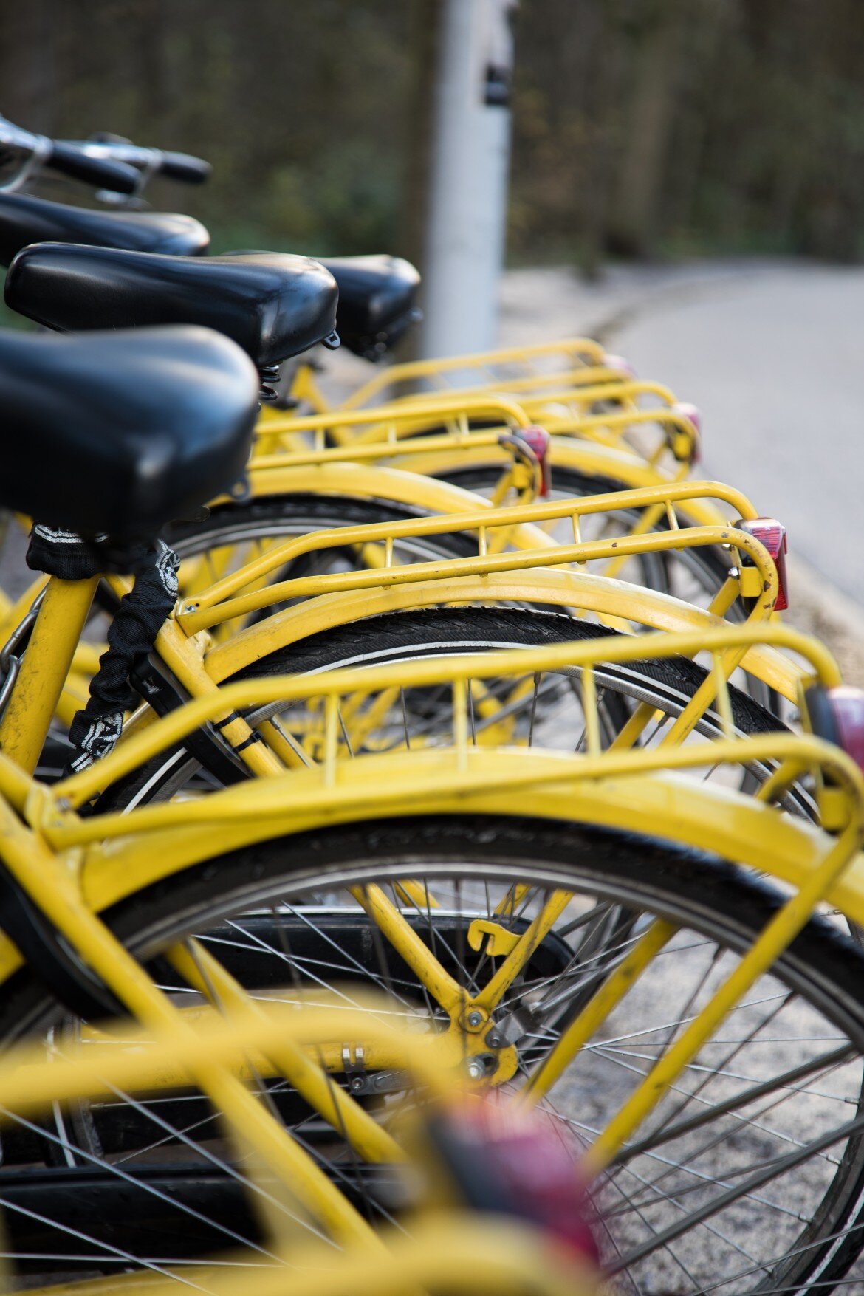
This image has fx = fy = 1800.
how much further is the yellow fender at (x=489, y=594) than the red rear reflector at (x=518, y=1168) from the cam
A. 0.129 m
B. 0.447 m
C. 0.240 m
B
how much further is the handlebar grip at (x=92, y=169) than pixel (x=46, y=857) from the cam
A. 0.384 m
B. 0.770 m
B
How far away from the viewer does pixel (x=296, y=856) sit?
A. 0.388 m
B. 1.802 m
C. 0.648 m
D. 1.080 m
D
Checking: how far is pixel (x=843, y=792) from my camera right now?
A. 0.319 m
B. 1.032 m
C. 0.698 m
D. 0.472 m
B
